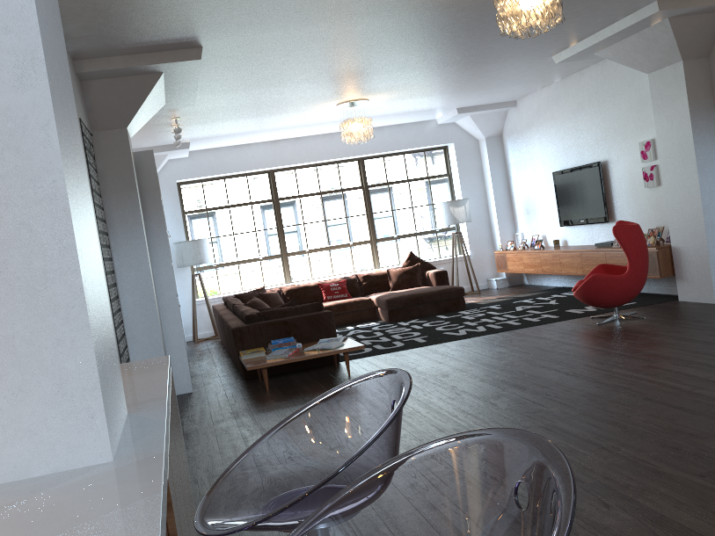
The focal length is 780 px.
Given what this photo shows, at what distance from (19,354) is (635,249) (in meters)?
7.04

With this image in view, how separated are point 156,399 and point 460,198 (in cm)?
1124

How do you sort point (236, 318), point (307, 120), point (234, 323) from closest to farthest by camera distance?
point (234, 323) → point (236, 318) → point (307, 120)

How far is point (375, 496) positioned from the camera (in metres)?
1.22

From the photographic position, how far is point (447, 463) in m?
1.17

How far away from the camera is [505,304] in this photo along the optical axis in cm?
1085

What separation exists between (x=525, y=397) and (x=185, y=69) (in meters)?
3.86

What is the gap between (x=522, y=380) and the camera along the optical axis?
19.6 ft

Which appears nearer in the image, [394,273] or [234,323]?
[234,323]

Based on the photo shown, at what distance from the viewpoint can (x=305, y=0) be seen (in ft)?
18.1

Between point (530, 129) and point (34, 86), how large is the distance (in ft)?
36.3

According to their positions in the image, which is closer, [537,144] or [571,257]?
[571,257]

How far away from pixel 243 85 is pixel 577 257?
5.12 meters

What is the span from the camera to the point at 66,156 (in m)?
1.95

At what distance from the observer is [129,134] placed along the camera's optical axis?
7.25 metres

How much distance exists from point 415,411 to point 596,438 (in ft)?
4.98

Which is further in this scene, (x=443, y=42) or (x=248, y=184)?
(x=248, y=184)

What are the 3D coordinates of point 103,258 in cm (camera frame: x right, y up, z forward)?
(-192, 7, 583)

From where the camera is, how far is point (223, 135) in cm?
1128

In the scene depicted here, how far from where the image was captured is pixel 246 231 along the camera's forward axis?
12.9 metres

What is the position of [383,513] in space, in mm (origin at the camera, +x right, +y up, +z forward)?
(40, -379, 1205)

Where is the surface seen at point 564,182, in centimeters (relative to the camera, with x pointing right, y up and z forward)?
(297, 123, 1132)

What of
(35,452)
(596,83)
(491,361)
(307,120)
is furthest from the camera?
(307,120)
